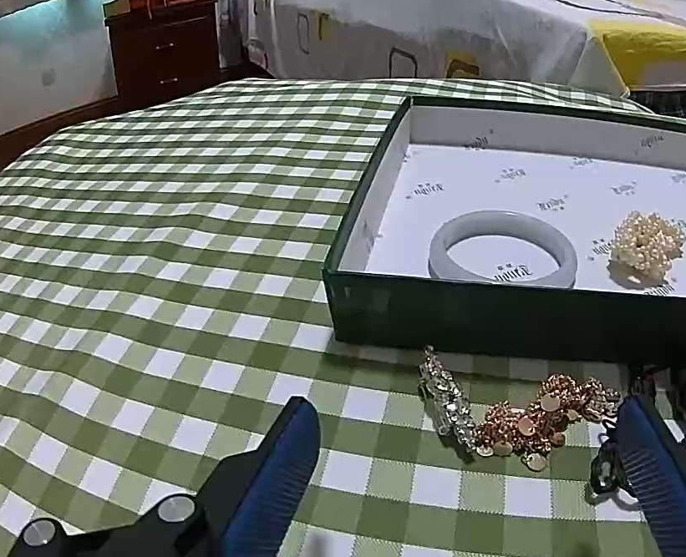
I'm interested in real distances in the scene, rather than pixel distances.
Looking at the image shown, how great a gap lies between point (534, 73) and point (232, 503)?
0.609 meters

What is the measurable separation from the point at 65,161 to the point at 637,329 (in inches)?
17.67

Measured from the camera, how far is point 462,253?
0.244 m

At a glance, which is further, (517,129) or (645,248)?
(517,129)

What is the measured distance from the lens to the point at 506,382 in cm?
18.1

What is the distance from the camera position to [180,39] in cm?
184.5

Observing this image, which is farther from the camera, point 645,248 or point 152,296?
point 152,296

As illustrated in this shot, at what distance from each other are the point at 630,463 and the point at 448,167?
0.256m

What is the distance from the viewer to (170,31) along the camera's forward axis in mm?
1808

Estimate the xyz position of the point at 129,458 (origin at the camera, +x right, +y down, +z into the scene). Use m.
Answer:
(-0.080, 0.062, 0.167)

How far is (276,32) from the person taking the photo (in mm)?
1507

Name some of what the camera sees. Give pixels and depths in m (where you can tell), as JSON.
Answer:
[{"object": "green box", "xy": [637, 324], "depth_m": 0.163}, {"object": "gold sequin bracelet", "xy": [541, 417]}, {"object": "pale jade bangle", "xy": [502, 246]}]

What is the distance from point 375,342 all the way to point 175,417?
0.273ft

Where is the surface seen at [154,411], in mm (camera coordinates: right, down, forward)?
(-74, 49, 184)

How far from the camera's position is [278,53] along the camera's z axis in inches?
59.90

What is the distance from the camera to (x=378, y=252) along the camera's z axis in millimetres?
250

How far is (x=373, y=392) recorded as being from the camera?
18.4 cm

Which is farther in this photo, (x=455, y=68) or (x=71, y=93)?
(x=71, y=93)
